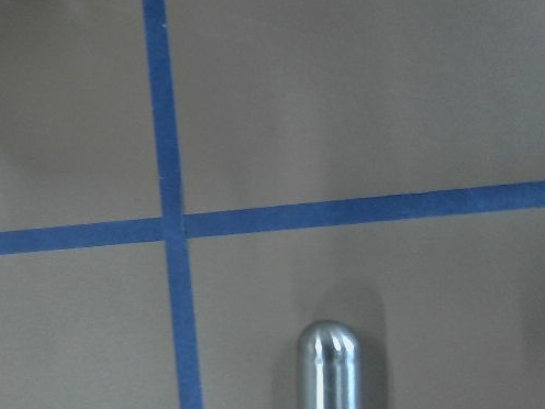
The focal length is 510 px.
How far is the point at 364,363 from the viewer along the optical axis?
199mm

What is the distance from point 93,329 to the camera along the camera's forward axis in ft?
0.698

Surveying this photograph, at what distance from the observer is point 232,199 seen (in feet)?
0.682

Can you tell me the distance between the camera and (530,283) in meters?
0.193

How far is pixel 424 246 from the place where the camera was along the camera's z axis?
7.81 inches

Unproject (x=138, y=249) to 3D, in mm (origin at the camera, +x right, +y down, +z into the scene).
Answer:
(-56, 19, 212)

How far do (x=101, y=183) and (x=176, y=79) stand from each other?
54 mm

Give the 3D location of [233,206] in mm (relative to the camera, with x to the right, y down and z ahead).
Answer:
(-16, 1, 208)

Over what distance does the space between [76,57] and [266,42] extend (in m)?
0.082

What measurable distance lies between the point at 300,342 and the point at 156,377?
0.062 meters

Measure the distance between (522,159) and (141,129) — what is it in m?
0.150

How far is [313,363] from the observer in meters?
0.198

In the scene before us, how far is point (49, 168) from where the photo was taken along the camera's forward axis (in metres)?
0.218

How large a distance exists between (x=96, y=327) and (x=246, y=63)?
0.416 ft

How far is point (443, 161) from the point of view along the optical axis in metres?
0.199

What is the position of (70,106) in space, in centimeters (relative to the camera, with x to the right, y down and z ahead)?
(-8.6, -4.2, 21.8)

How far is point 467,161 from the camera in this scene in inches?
7.79

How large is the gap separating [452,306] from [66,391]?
163 mm
